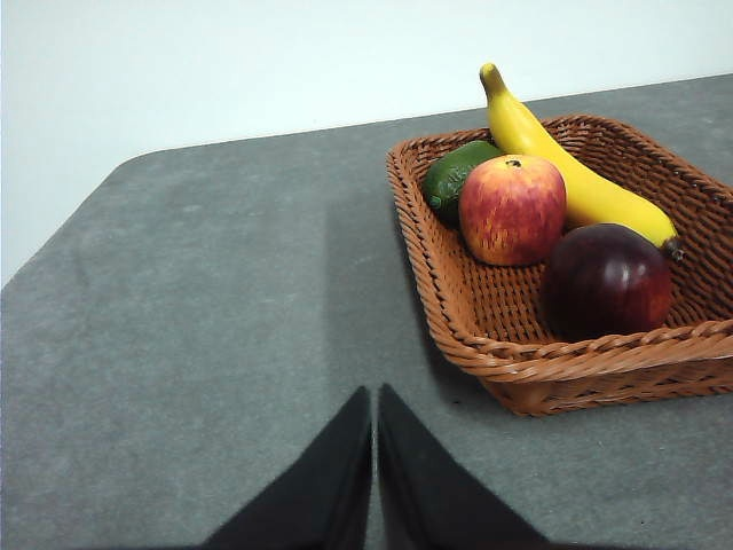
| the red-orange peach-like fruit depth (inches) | 12.6 |
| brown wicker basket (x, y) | [549, 370] |
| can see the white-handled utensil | no |
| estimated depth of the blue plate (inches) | no blue plate in this image |
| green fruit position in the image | [454, 177] |
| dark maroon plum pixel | [606, 282] |
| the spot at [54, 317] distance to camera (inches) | 14.8 |
